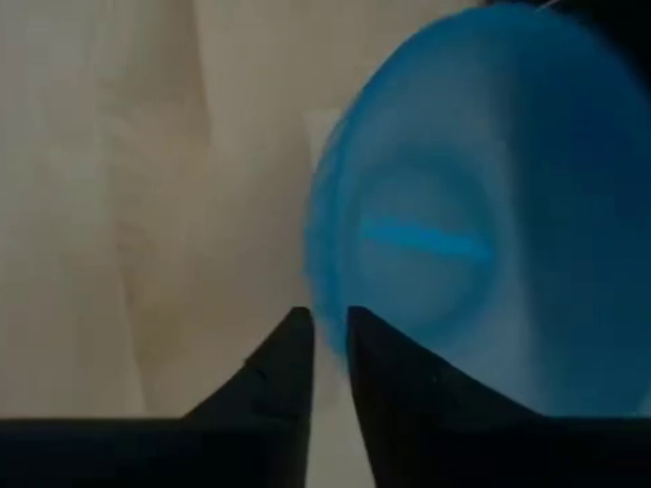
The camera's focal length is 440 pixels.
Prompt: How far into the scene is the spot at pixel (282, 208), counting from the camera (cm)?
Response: Around 18.8 cm.

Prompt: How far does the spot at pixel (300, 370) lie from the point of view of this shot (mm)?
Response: That's 70 mm.

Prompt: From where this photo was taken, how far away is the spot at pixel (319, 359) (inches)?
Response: Close to 7.6 in.

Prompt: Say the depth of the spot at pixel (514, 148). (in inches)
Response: 6.6 in, roughly.

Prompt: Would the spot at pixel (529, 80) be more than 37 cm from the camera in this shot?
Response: no

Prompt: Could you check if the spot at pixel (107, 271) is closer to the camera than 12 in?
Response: yes

